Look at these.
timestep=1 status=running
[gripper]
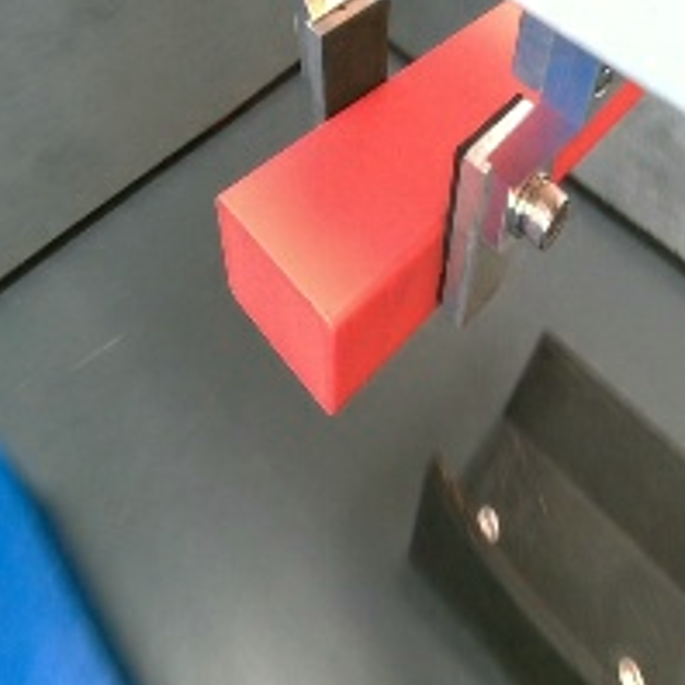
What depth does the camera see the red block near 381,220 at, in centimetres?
12.2 centimeters
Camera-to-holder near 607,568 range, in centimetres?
24.6 centimeters
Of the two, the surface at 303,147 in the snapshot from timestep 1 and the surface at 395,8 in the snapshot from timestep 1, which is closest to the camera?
The surface at 303,147 in the snapshot from timestep 1
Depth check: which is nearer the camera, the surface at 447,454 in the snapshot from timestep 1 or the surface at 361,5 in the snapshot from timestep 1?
The surface at 361,5 in the snapshot from timestep 1
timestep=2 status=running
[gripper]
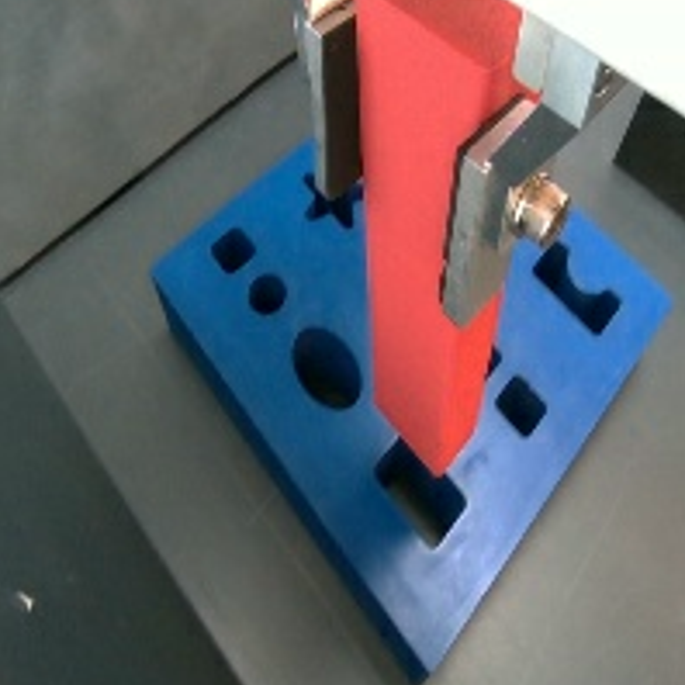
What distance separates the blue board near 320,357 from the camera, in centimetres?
33.7 centimeters
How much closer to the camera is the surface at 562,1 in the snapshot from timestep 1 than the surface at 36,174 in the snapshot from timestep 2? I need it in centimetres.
30.7 centimeters
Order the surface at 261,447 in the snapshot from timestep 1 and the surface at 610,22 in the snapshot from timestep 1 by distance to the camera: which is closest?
The surface at 610,22 in the snapshot from timestep 1
